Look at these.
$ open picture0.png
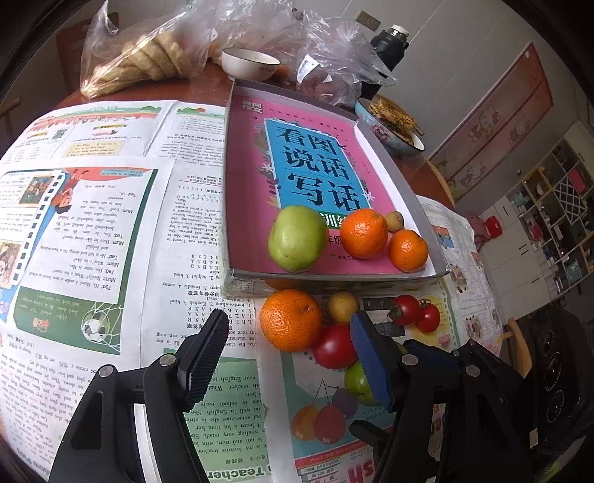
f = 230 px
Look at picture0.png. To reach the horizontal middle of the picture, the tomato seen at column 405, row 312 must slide left.
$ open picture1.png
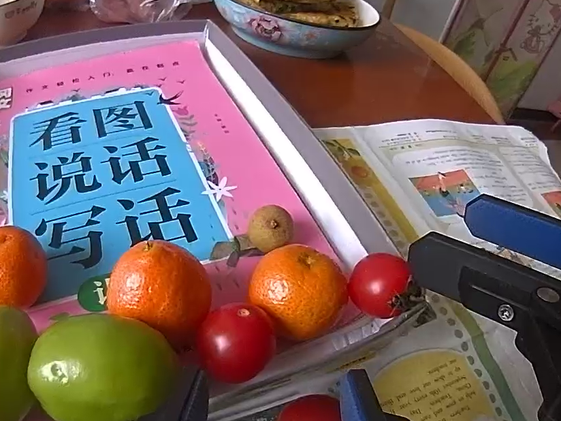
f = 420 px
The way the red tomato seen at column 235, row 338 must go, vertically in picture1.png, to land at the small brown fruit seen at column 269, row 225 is up.
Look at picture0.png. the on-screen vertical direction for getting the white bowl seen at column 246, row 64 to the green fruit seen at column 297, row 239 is down
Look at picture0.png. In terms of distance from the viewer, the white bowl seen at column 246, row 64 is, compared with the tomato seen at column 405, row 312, farther.
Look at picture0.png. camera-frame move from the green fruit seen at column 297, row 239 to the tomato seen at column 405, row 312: 9 cm right, 6 cm down and 4 cm forward
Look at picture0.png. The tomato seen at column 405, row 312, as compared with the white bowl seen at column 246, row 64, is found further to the right in the image.
